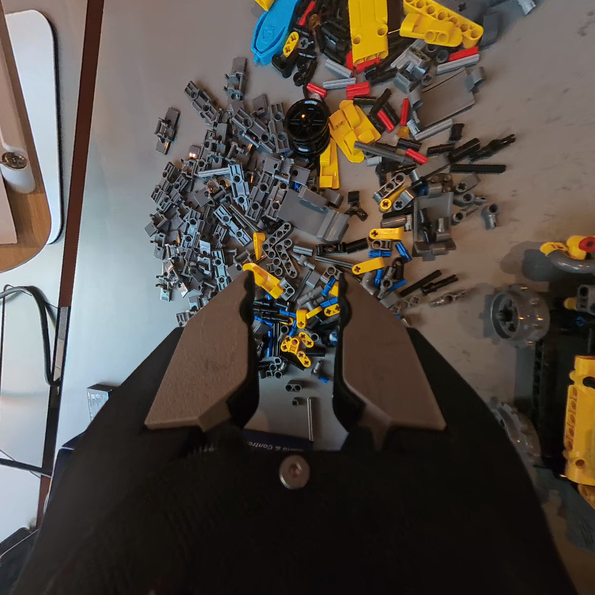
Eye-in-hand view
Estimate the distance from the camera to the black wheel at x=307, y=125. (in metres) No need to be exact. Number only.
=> 0.17
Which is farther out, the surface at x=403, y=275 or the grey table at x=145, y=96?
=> grey table at x=145, y=96
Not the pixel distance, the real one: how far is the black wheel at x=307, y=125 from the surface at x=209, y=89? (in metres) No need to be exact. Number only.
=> 0.11
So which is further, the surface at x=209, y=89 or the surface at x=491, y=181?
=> surface at x=209, y=89
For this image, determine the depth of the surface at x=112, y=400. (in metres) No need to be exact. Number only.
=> 0.07
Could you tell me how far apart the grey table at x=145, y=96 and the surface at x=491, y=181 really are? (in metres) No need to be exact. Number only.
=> 0.30
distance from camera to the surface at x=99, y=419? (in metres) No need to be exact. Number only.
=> 0.06
